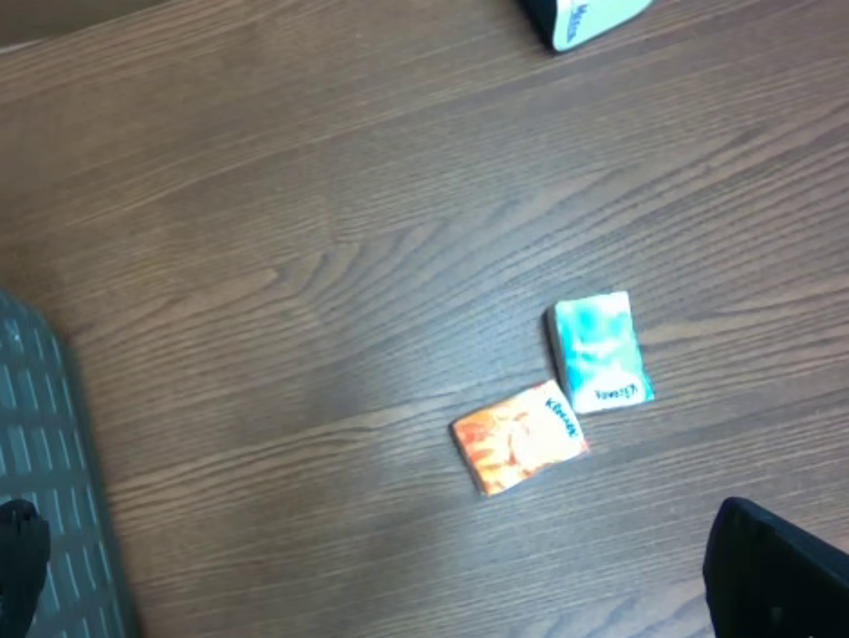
what's the side-to-side gap from the fingers to the teal packet at 606,382
A rough figure will do.
=> 16 cm right.
the depth at the teal packet at 606,382? A rough figure will do.
=> ~38 cm.
